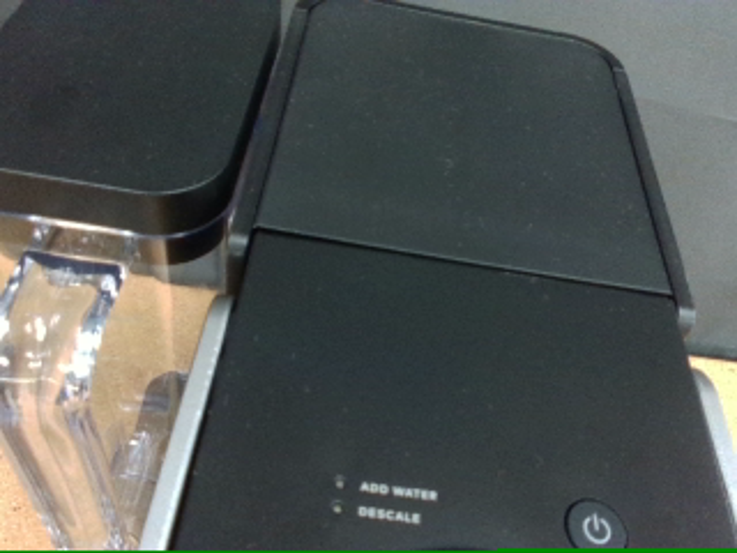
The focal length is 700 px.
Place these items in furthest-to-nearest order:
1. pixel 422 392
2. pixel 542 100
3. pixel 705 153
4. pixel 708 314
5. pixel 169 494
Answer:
pixel 708 314 > pixel 705 153 > pixel 542 100 > pixel 422 392 > pixel 169 494

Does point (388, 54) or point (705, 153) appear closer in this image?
point (388, 54)

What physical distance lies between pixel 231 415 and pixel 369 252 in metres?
0.06

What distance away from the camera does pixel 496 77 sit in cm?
23.3

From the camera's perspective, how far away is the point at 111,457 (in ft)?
0.70

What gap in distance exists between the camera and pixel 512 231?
187 mm

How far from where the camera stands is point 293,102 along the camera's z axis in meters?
0.21

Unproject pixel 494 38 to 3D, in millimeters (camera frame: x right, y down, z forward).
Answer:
(40, -84, 249)

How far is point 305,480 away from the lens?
133 millimetres

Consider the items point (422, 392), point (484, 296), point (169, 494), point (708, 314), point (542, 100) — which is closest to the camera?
point (169, 494)

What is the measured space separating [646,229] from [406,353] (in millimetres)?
84

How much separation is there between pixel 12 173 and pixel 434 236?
0.343 ft

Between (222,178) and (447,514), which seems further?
(222,178)

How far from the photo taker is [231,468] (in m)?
0.13

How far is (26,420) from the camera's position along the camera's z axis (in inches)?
7.43

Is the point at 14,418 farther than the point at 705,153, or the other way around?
the point at 705,153

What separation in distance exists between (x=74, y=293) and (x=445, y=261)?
100mm

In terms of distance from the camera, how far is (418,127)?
209mm

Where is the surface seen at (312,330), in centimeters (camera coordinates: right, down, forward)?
(-1.5, 1.2, 15.6)

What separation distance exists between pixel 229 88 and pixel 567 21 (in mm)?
279

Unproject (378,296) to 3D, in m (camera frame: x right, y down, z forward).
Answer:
(0.000, 0.005, 0.165)

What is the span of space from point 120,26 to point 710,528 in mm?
205

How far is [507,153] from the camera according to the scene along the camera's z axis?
0.683ft
